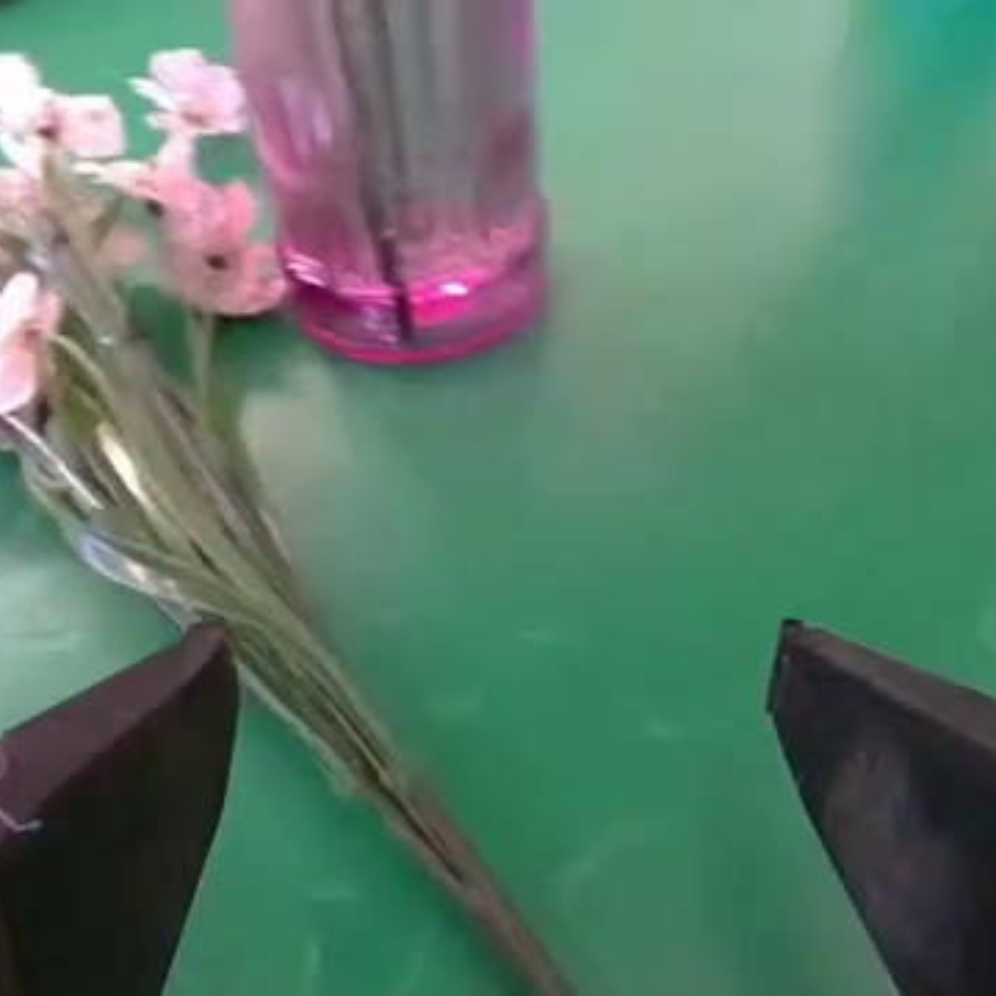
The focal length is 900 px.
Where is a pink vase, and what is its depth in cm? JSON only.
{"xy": [388, 81], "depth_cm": 16.8}
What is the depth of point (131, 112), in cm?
32.4
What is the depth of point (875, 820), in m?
0.086
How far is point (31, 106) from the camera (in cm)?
22.2
